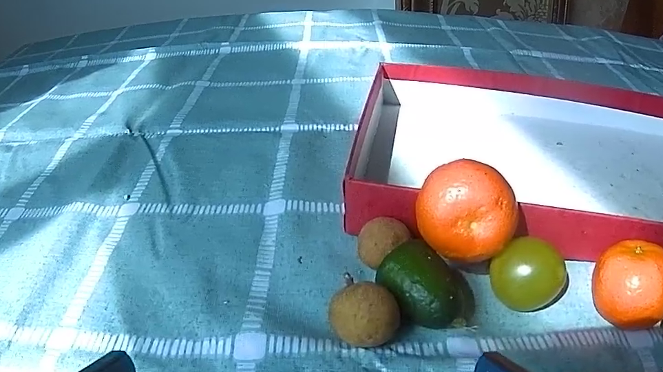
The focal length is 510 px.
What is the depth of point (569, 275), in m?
0.24
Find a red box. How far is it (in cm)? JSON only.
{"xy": [582, 230], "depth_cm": 22.9}
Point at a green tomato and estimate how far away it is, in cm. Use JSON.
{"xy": [528, 274], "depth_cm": 20.8}
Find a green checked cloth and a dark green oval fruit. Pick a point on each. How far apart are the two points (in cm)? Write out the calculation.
Green checked cloth: pixel (113, 208), depth ≈ 30.4 cm
Dark green oval fruit: pixel (420, 284), depth ≈ 20.7 cm
Gap across the image ≈ 17.0 cm
Depth gap = 30.4 − 20.7 = 9.7 cm
Distance = √(gap across the image² + depth gap²) = √(17.0² + 9.7²) = 19.6 cm
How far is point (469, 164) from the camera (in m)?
0.21
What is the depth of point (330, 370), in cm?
20.0
